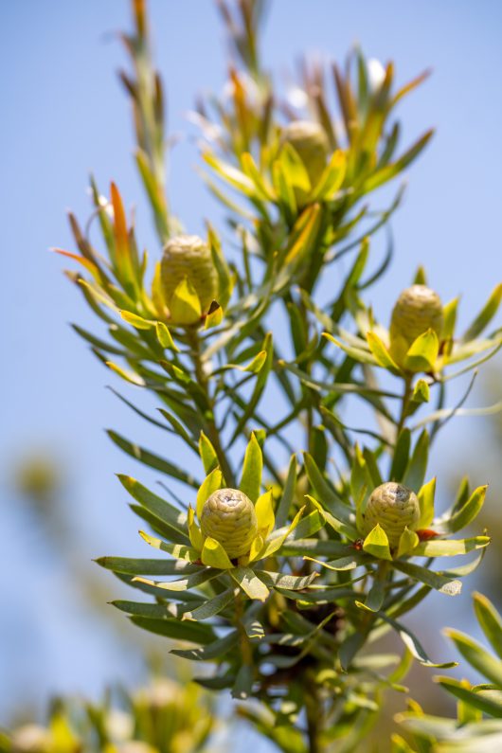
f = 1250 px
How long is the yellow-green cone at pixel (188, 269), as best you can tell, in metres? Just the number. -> 0.031
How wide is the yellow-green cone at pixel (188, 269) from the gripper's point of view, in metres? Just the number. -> 0.021
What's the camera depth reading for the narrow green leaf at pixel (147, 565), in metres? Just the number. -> 0.428
